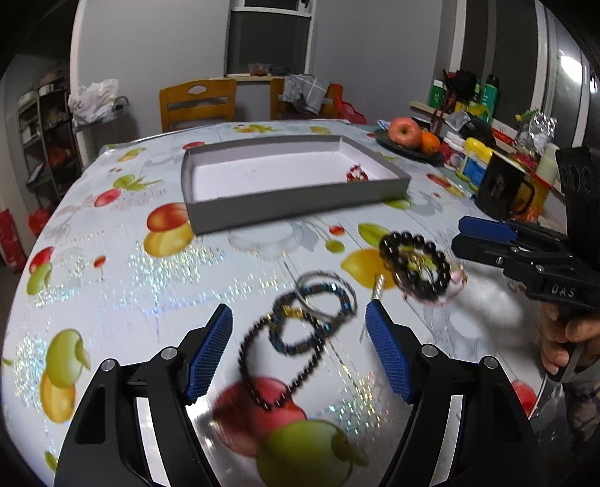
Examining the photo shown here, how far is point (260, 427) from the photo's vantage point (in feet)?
0.330

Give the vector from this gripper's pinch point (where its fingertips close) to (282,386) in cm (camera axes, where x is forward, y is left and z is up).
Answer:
(-0.8, 1.0, -5.0)

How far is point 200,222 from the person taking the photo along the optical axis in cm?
20.7

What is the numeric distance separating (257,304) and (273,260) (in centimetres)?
4.7

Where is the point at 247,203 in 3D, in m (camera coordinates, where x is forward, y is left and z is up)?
(0.214, 0.051, 0.042)

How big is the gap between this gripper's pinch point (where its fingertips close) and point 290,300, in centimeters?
4.2

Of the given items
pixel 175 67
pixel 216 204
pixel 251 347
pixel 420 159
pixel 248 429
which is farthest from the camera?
pixel 175 67

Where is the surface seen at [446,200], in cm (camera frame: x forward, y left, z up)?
(34.3, -25.7, 8.3)

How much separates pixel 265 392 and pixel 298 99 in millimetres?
1279

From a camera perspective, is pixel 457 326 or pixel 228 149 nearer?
pixel 457 326

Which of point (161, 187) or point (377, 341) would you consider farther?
point (161, 187)

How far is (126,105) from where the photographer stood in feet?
2.476

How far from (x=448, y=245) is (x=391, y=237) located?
0.096m

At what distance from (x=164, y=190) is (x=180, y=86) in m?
1.043

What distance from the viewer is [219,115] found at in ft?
3.353

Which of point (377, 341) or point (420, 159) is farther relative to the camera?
point (420, 159)

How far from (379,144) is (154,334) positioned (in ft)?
2.044

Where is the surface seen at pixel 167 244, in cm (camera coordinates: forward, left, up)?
(20.3, 13.2, 0.3)

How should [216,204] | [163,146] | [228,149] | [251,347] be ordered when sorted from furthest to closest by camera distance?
1. [163,146]
2. [228,149]
3. [216,204]
4. [251,347]

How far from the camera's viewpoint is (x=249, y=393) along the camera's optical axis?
116mm

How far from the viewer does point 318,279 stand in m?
0.190

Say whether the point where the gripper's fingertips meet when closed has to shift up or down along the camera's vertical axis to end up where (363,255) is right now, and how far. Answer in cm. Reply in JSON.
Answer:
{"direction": "up", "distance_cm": 2.7}

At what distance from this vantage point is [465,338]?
14.9 centimetres

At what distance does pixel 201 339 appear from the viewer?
0.084m

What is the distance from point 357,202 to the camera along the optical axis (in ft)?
0.924

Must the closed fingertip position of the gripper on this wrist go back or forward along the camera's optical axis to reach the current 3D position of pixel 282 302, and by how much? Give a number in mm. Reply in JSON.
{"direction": "forward", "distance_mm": 38}

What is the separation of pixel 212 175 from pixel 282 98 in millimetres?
1013
